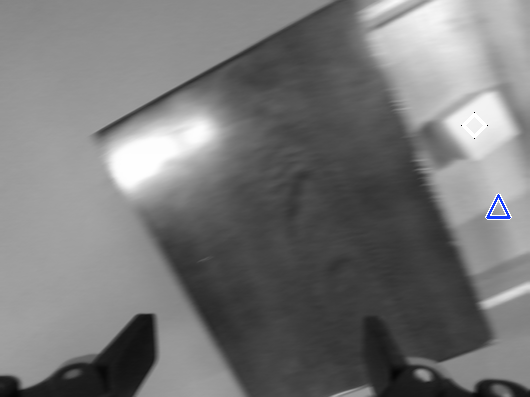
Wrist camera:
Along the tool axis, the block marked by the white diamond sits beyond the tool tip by 7.0 inches.
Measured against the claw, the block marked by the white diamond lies right.
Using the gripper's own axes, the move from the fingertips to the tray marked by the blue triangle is 10.0 inches to the right, 1.4 inches up and 9.2 inches forward.
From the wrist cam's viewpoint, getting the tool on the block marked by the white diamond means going up.
